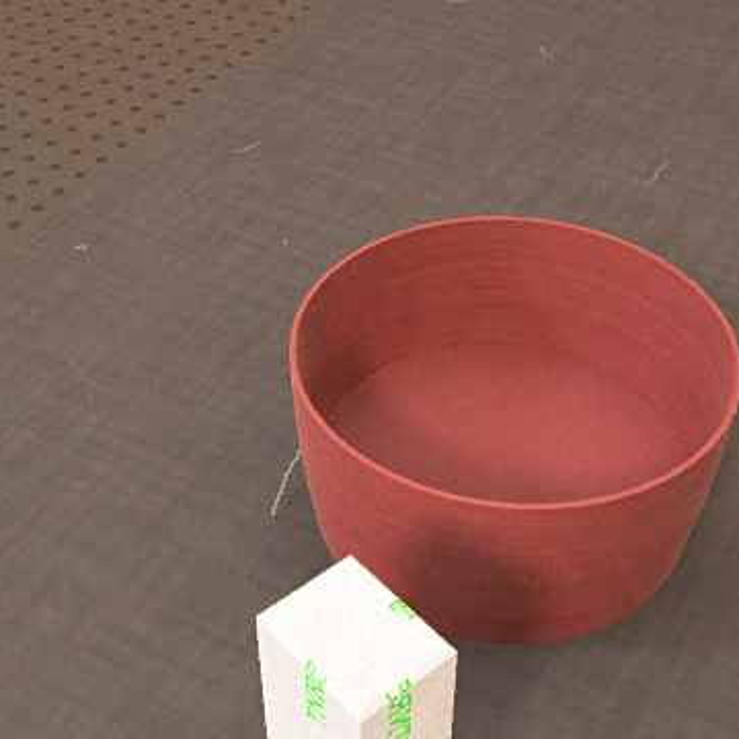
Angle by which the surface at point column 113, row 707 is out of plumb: 90°
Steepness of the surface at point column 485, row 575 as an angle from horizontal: 85°
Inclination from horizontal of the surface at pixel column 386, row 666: 0°
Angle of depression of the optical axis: 41°
